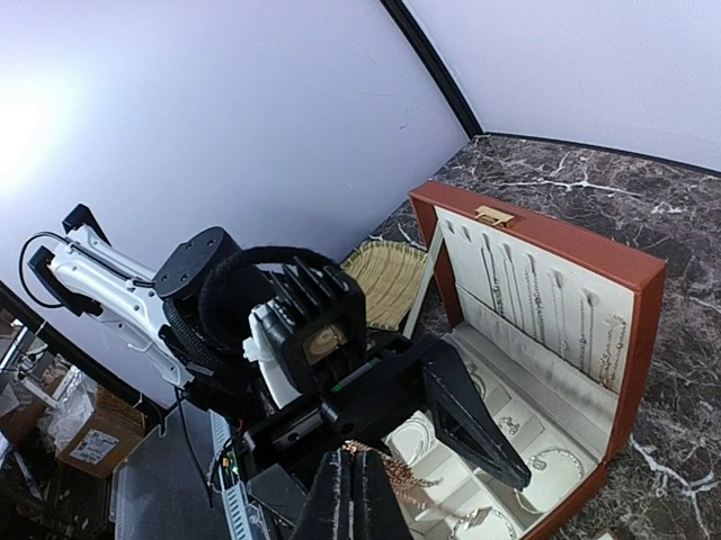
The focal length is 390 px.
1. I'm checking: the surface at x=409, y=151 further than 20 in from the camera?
yes
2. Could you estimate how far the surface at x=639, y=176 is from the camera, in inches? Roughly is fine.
17 in
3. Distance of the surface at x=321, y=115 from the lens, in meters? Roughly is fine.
0.74 m
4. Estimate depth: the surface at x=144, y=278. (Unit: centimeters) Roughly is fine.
32 cm
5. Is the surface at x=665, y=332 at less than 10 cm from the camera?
no
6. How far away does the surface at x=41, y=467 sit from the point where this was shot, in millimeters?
2497 mm
